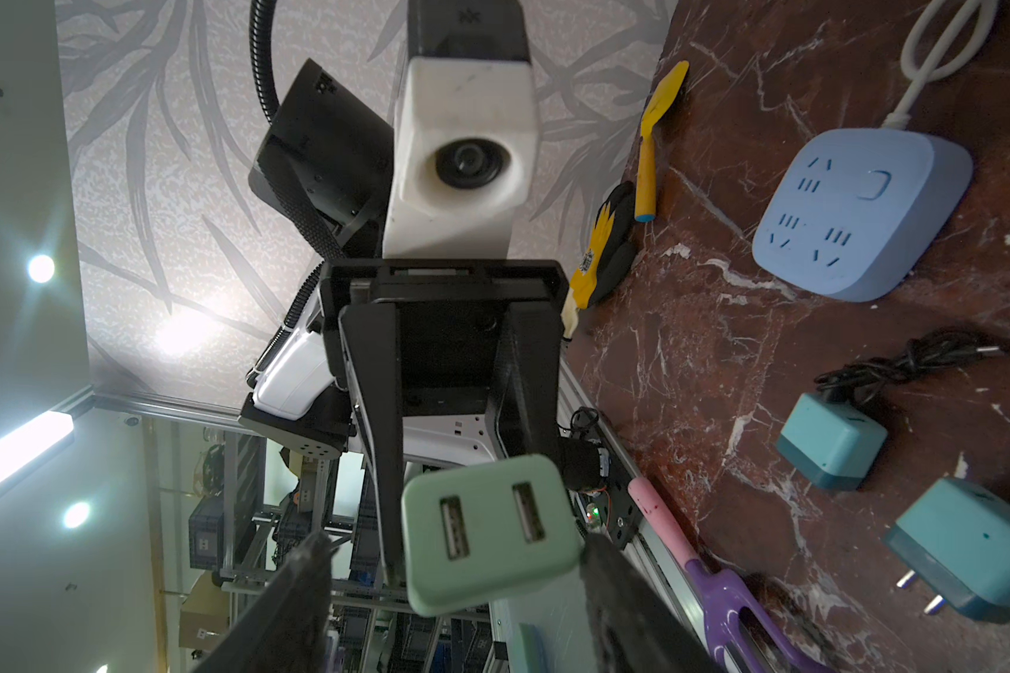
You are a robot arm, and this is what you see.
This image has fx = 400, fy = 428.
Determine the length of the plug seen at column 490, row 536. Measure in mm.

39

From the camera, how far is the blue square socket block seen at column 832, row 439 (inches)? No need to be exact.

10

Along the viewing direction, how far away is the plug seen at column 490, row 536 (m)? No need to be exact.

0.09

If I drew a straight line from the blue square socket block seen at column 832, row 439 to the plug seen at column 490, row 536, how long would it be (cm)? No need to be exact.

28

